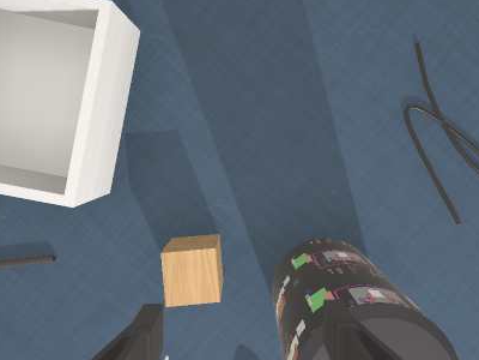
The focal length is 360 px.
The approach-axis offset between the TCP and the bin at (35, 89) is 0.108m.
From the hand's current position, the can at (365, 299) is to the right.
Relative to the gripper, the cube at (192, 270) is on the left.
